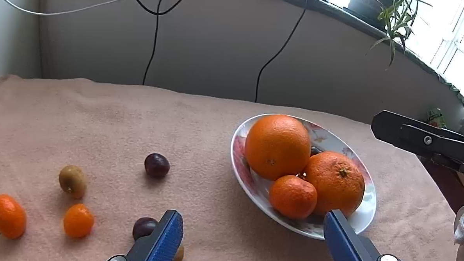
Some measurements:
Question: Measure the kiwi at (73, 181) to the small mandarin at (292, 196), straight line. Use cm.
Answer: about 18.4 centimetres

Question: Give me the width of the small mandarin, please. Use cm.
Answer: about 4.1 centimetres

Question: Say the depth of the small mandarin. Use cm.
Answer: about 18.6 centimetres

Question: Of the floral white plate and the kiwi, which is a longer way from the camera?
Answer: the floral white plate

